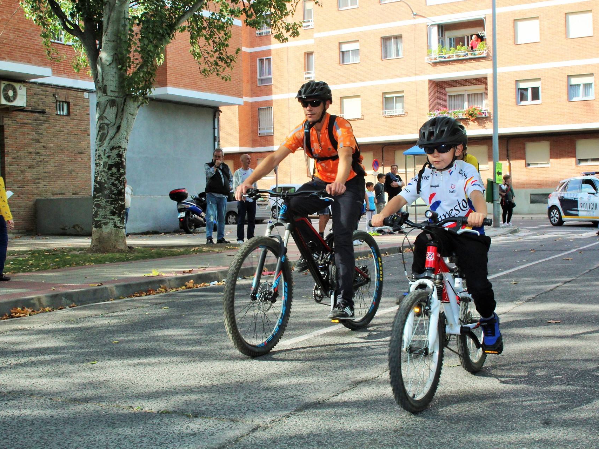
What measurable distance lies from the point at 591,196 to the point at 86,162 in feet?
52.8

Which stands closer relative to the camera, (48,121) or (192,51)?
(192,51)

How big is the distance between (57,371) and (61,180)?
17.3 m

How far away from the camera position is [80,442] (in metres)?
3.47

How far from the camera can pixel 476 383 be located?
446 cm

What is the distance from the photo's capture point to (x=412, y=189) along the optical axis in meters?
4.48

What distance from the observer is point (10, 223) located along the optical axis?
934 cm

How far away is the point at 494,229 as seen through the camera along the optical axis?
70.4 ft

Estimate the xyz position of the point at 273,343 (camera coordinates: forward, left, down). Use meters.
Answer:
(5.34, 0.20, 0.89)

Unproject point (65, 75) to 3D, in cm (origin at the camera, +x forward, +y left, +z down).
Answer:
(2118, 693, -440)

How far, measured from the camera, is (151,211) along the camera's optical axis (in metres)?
20.8

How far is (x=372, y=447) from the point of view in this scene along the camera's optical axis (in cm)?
333

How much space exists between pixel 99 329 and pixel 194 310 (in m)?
1.22

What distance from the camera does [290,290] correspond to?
5422mm

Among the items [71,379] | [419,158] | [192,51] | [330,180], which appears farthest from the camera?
[419,158]

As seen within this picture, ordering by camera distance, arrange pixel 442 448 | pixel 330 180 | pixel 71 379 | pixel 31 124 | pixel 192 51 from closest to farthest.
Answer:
pixel 442 448 → pixel 71 379 → pixel 330 180 → pixel 192 51 → pixel 31 124

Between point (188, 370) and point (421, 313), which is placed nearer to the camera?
point (421, 313)

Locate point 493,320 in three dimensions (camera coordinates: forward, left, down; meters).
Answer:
(4.51, -1.22, 0.60)

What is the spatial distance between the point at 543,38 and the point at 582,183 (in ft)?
53.6

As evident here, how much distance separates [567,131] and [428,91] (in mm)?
7730

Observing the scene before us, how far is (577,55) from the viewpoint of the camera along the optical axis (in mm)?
36612

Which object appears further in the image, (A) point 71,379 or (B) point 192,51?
(B) point 192,51

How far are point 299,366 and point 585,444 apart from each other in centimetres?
209
